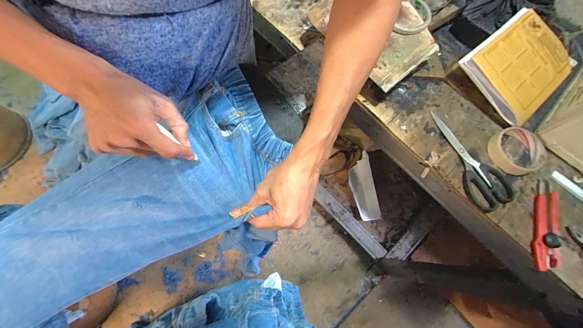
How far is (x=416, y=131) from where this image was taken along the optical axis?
45.1 cm

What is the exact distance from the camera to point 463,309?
1.135 metres

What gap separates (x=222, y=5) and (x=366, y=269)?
1186mm

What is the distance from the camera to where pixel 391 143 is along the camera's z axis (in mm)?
490

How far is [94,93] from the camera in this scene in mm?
269

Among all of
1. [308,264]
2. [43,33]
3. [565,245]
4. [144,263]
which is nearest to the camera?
[43,33]

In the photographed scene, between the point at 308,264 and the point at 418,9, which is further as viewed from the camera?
the point at 308,264

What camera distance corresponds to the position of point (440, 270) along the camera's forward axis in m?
1.098

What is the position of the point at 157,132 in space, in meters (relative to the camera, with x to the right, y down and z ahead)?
(-0.151, -0.035, 0.281)

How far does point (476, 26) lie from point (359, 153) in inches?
32.49

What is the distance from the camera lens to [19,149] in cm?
134.2

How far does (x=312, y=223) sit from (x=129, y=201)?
95.8 centimetres

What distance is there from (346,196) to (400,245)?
0.331m

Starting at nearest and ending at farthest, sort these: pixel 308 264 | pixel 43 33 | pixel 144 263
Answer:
pixel 43 33
pixel 144 263
pixel 308 264

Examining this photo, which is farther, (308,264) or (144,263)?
(308,264)

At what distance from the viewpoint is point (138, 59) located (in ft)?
0.998

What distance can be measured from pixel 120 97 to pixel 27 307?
0.958 ft

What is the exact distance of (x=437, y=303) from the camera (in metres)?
1.169

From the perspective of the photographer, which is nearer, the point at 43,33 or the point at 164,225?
the point at 43,33

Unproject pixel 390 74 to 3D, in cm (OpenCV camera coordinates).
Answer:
(17.1, -15.5, 42.9)

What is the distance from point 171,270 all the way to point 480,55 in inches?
53.31

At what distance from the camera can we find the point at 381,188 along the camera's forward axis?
1285mm

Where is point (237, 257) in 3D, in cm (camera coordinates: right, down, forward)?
(-25.2, 44.1, 116.8)
